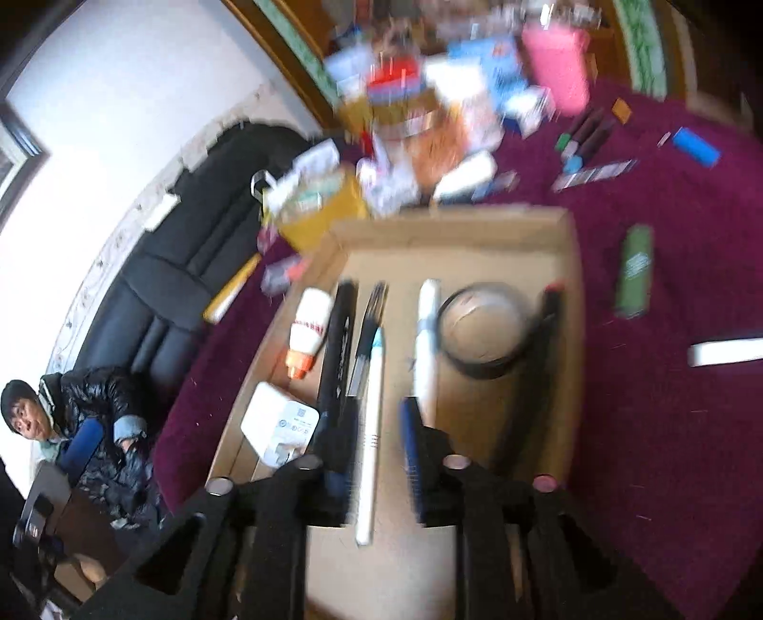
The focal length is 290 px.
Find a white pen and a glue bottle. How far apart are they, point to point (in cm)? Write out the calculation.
White pen: pixel (372, 429), depth ≈ 17.2 cm
Glue bottle: pixel (308, 332), depth ≈ 22.2 cm
Offset in the image plane ≈ 7.7 cm
Depth offset = 22.2 - 17.2 = 5.0 cm
Straight-line distance = √(offset in the image plane² + depth offset²) = √(7.7² + 5.0²) = 9.2 cm
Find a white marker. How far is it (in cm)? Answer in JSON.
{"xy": [426, 328], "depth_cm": 18.6}
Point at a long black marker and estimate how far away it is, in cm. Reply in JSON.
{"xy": [539, 362], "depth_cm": 14.1}
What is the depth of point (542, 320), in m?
0.150
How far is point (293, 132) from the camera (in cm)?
116.6
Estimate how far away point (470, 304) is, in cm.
17.7
